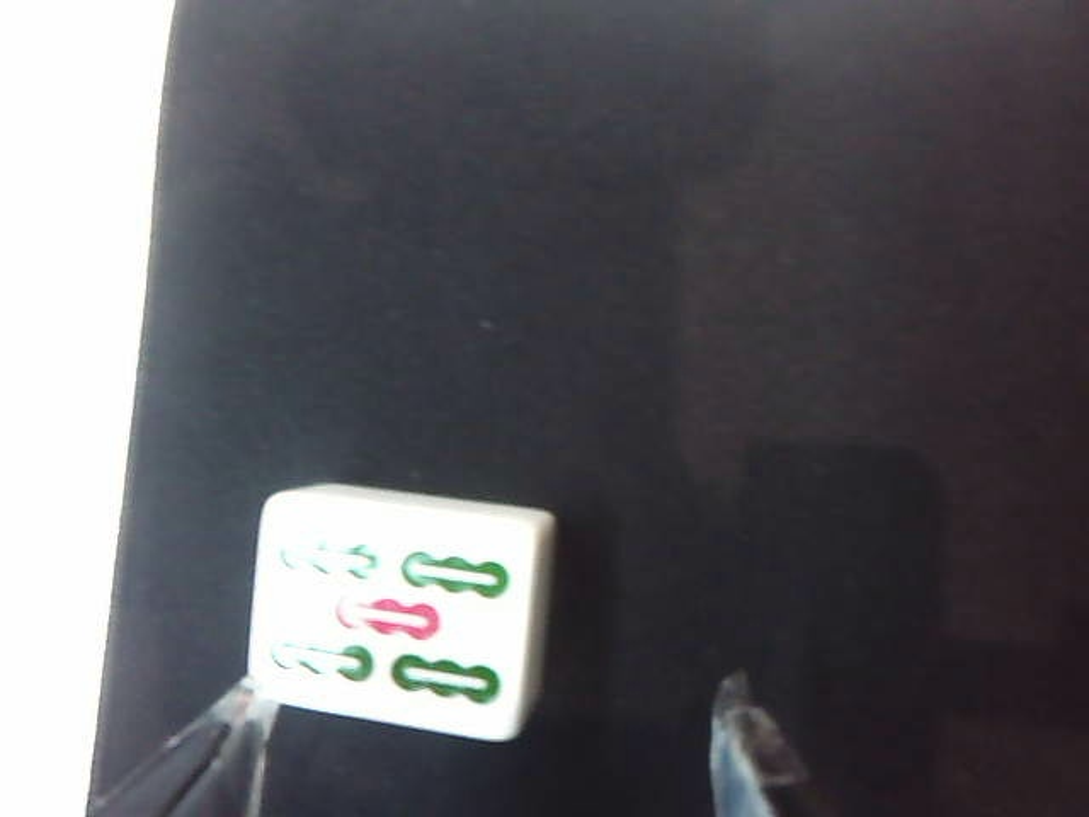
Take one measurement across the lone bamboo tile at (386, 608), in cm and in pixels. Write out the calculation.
Actual size ≈ 4.9 cm
Edge pixels: (251, 591), (543, 629)
Apparent size = sqrt((543 - 251)^2 + (629 - 591)^2) = 294 px
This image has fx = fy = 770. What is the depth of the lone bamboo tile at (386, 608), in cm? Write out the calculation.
Depth = focal length * actual size / apparent size = 770 * 4.9 / 294 = 12.8 cm
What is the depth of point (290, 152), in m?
0.152
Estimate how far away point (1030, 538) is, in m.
0.127
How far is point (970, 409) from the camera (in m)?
0.129
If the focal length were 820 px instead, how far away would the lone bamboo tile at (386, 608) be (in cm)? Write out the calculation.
Depth = focal length * actual size / apparent size = 820 * 4.9 / 294 = 13.7 cm
